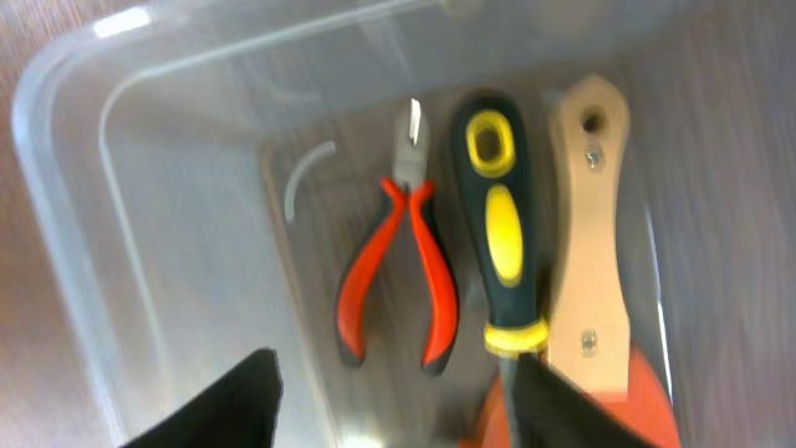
(1) Would you disagree or agree with calling it a mistake to say the wooden handle at 590,120 is right of the gripper from the camera's view?
Solution: Disagree.
(2) Which way should the wooden handle at 590,120 slide to get closer to the centre of the photo, right or left?
Solution: Left.
